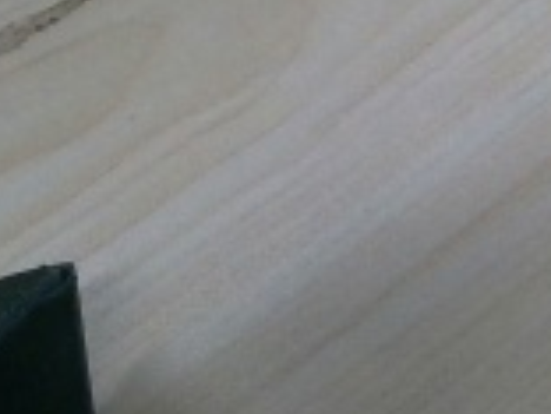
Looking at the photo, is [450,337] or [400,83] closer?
[450,337]

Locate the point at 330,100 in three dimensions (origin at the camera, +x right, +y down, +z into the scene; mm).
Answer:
(9, -17, 127)

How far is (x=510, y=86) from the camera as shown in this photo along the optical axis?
12.4 cm

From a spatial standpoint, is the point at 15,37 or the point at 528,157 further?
the point at 15,37

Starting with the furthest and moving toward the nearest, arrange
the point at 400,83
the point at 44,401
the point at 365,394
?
1. the point at 400,83
2. the point at 365,394
3. the point at 44,401

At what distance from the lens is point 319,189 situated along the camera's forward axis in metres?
0.119

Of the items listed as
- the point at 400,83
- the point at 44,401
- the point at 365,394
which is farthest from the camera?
the point at 400,83

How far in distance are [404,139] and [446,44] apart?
0.068 ft

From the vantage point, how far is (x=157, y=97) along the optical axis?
0.131m

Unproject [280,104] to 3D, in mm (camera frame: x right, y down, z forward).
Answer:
(1, -17, 127)

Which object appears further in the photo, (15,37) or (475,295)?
(15,37)

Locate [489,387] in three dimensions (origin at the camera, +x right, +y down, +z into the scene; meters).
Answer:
(0.029, 0.025, 0.101)

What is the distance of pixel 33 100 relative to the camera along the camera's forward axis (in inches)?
5.24

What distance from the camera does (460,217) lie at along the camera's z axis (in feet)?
0.373

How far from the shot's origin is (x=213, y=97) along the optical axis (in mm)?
129

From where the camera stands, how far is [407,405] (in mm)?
102

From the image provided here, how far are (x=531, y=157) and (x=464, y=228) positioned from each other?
0.017 meters

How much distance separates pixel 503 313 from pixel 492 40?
49 mm

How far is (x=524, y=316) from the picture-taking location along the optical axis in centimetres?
10.5

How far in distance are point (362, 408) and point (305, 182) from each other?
3.6 centimetres

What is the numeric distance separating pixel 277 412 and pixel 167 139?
48 mm

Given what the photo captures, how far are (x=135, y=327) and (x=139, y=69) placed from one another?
45 millimetres

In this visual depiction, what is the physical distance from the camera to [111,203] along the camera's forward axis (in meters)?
0.122
